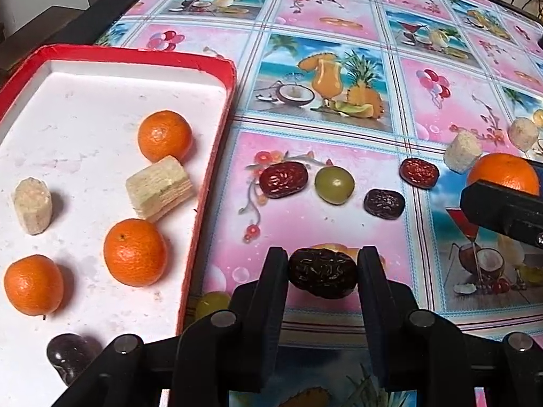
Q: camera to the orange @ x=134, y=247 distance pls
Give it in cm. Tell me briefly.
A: Looking through the camera, the orange @ x=134, y=247 is about 13.9 cm away.
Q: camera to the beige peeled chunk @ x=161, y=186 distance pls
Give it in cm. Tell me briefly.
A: Looking through the camera, the beige peeled chunk @ x=161, y=186 is about 16.7 cm away.
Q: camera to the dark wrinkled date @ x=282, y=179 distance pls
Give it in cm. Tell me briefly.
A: Looking through the camera, the dark wrinkled date @ x=282, y=179 is about 20.5 cm away.
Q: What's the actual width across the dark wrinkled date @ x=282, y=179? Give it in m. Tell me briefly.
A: The real-world width of the dark wrinkled date @ x=282, y=179 is close to 0.021 m.
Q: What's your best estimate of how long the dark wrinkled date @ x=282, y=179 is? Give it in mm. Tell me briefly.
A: The object referred to as the dark wrinkled date @ x=282, y=179 is roughly 32 mm long.
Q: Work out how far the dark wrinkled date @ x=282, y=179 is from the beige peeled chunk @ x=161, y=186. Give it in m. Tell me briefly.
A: Going straight from the dark wrinkled date @ x=282, y=179 to the beige peeled chunk @ x=161, y=186 covers 0.075 m.
